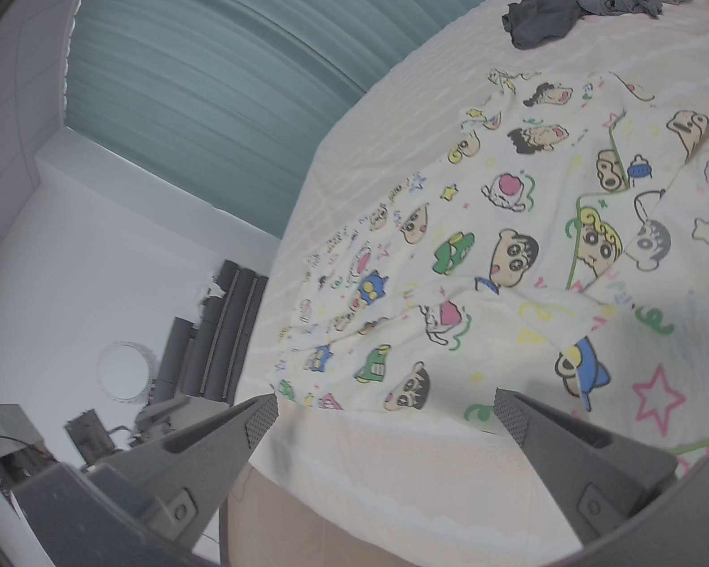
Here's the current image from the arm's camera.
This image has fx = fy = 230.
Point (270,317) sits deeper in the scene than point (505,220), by 42.2 centimetres.
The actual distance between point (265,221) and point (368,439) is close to 239.2 centimetres.
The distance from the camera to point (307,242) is 58.6 centimetres.
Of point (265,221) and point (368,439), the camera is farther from point (265,221).
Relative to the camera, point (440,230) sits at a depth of 23.6 centimetres.
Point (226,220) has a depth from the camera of 211.0 centimetres.
